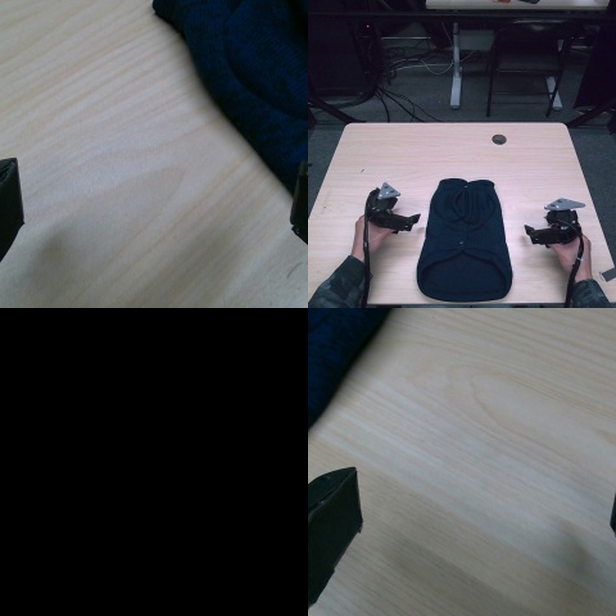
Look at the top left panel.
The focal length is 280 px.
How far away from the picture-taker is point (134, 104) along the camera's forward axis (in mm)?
149

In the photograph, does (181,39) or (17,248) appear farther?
(181,39)

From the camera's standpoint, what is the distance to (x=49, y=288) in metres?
0.105

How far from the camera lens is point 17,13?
0.172m

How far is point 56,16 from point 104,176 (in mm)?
116

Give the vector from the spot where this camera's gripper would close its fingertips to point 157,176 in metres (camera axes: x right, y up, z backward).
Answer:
(0.001, -0.003, -0.018)

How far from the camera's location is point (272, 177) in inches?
5.43

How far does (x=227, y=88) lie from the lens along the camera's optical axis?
5.68 inches

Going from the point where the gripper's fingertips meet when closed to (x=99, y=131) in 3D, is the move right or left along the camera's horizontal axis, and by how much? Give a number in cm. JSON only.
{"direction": "left", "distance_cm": 2.8}

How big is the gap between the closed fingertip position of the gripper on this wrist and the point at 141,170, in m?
0.019

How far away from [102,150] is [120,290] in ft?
0.204

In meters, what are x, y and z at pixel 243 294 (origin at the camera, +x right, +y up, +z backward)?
(0.035, -0.055, -0.112)

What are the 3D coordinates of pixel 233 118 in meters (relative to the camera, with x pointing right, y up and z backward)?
(0.040, 0.018, -0.148)

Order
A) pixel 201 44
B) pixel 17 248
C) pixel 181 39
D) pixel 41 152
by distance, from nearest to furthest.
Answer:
pixel 17 248 < pixel 41 152 < pixel 201 44 < pixel 181 39

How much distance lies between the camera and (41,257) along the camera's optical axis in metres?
0.109

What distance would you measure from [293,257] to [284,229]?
0.012 meters

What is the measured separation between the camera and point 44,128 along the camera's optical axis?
136 mm

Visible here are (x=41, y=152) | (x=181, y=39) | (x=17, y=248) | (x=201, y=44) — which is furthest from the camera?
(x=181, y=39)

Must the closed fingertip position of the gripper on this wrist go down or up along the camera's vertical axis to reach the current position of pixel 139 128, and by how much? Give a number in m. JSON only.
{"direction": "up", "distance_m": 0.020}

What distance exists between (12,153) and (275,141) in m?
0.125

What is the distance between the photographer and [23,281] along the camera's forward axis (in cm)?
10.4

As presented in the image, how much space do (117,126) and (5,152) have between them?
0.056 m

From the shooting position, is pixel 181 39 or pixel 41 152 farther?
pixel 181 39

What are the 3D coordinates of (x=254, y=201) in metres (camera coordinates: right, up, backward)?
(0.046, -0.021, -0.131)

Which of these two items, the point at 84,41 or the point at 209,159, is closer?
the point at 209,159

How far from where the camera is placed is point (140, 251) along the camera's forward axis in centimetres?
11.5

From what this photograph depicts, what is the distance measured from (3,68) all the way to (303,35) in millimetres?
164
